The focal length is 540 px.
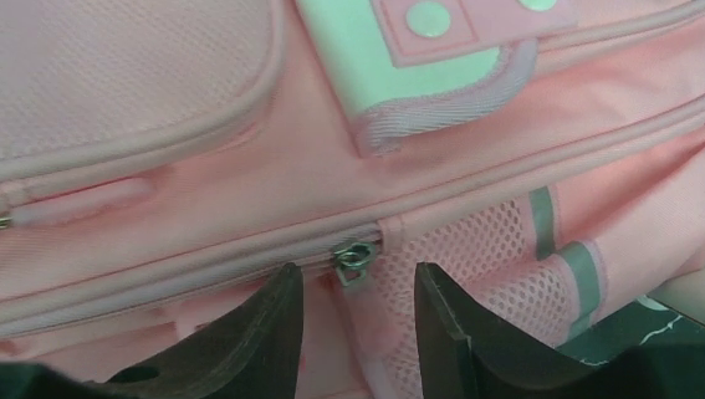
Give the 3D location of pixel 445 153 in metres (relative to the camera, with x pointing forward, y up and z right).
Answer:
(0.162, 0.014, 0.028)

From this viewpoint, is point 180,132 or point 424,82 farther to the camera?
point 424,82

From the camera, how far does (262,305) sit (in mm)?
108

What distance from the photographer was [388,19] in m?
0.15

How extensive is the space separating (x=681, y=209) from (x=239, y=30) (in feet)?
0.57

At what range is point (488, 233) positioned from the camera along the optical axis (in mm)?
177

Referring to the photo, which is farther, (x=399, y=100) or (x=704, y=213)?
(x=704, y=213)

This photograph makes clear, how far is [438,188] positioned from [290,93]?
5.1 cm

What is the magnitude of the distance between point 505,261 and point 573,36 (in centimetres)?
7.6

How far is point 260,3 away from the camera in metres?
0.14

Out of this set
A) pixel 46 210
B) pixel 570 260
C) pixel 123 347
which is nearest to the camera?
pixel 46 210

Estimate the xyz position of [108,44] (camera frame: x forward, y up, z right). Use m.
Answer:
(0.130, 0.037, -0.058)

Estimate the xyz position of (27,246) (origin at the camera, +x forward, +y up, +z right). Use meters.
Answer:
(0.126, -0.011, -0.075)

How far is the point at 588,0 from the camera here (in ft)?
0.56

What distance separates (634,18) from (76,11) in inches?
6.51

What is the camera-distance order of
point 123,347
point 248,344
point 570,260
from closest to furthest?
point 248,344 → point 123,347 → point 570,260

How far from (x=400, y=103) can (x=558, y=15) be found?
56mm

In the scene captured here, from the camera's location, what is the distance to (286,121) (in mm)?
149

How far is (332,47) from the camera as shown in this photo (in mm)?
152

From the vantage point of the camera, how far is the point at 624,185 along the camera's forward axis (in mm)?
199

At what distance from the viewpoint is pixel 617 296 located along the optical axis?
0.20m

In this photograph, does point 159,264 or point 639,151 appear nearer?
point 159,264

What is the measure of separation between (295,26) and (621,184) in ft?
0.43
